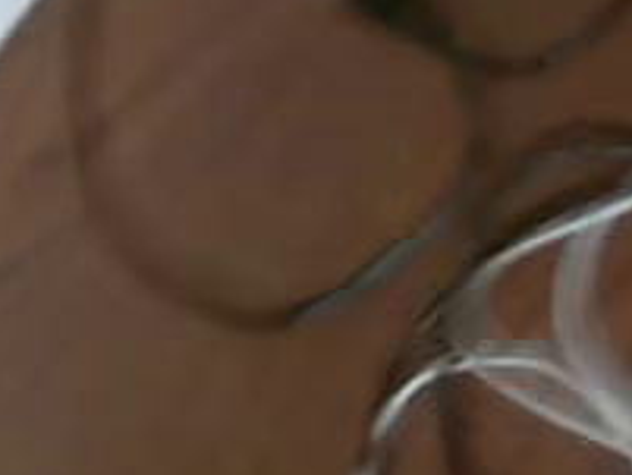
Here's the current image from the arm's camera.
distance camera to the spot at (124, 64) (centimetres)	47.3
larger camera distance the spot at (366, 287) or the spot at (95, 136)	spot at (95, 136)
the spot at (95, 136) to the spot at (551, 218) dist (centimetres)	21.5
